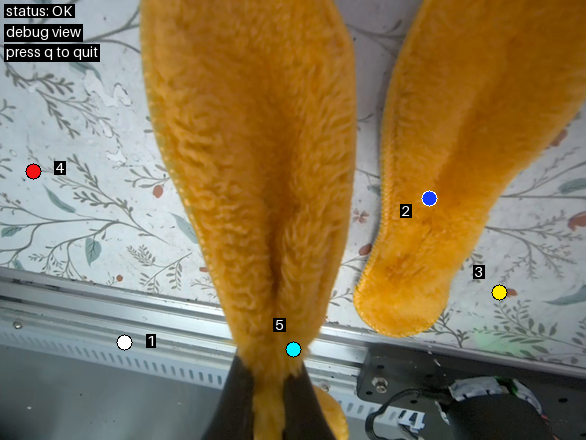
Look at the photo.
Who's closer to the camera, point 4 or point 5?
point 5

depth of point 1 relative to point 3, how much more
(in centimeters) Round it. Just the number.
7

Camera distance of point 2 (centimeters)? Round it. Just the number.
14

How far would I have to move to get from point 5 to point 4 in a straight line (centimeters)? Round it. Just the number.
23

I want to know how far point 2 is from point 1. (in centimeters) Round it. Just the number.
32

